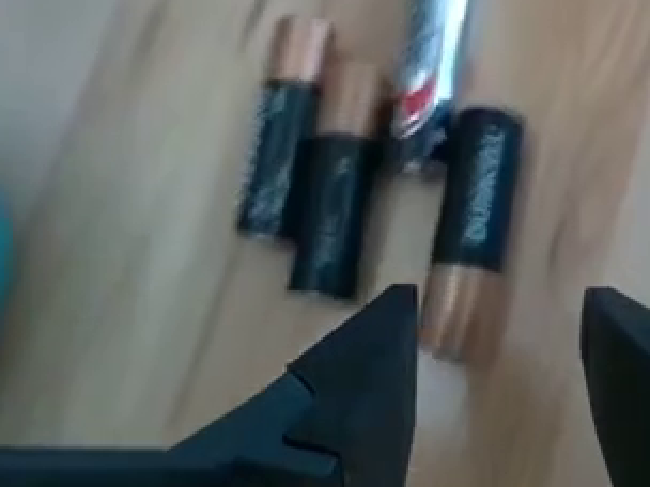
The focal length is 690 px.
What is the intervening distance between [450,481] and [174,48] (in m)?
0.118

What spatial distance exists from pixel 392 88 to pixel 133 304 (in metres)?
0.074

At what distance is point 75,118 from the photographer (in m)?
0.179

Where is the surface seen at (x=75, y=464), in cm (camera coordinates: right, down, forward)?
(-1.3, 1.1, 3.9)

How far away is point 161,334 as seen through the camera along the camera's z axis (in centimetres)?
15.8

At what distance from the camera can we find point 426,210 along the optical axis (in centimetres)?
14.3

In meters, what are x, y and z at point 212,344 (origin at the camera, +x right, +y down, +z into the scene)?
(-0.023, 0.021, 0.153)

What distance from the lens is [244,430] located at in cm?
6.7

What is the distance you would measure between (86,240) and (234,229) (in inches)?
1.44

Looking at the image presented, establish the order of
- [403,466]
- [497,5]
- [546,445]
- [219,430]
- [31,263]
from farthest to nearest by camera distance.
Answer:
[31,263] → [497,5] → [546,445] → [403,466] → [219,430]

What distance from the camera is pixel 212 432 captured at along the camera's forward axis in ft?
0.221

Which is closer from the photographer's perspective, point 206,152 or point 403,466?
point 403,466

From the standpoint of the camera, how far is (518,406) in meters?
0.128

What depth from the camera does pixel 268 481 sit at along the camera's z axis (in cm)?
4.4

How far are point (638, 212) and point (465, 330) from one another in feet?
0.135

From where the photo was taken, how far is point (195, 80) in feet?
0.557

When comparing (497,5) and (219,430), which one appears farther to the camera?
(497,5)

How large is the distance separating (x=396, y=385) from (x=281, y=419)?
2.1 cm

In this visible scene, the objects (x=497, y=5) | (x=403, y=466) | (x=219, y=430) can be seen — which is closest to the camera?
(x=219, y=430)

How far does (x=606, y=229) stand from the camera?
129 millimetres

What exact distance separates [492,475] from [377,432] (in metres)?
0.063

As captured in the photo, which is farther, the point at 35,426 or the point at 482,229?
the point at 35,426

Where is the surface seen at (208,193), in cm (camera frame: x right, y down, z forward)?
(-2.5, -1.2, 16.2)
